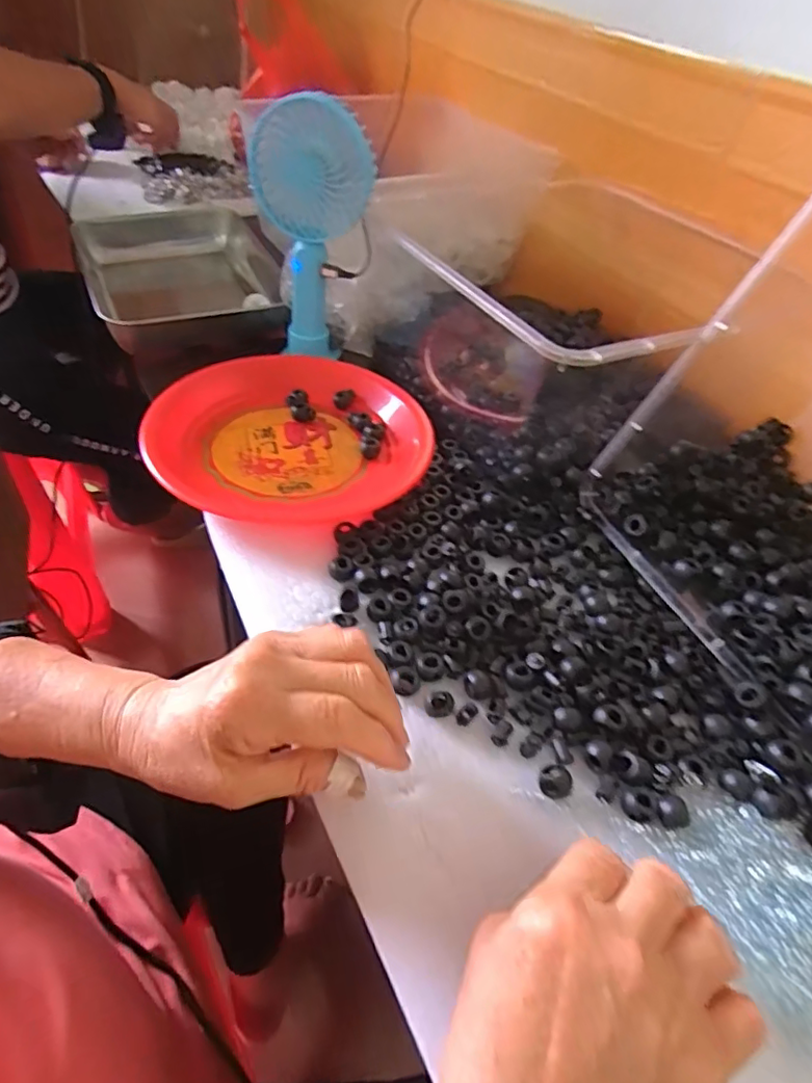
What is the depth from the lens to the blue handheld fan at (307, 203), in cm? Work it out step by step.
Opposite edges: (271, 102), (330, 355)
True size across the line of sight ≈ 23.2 cm
Size in pixels = √((330 − 271)² + (355 − 102)²) = 260 px
Focal length ≈ 580 px
Distance from the camera = focal length × true size / size in pixels = 580 × 23.2 / 260 = 51.8 cm
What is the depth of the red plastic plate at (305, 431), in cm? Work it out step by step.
Opposite edges: (140, 426), (433, 457)
True size across the line of sight ≈ 25.0 cm
Size in pixels = √((433 − 140)² + (457 − 426)²) = 295 px
Distance from the camera = focal length × true size / size in pixels = 580 × 25.0 / 295 = 49.2 cm
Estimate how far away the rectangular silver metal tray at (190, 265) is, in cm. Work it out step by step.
Opposite edges: (87, 290), (279, 265)
True size across the line of sight ≈ 24.8 cm
Size in pixels = √((279 − 87)² + (290 − 265)²) = 194 px
Distance from the camera = focal length × true size / size in pixels = 580 × 24.8 / 194 = 74.1 cm
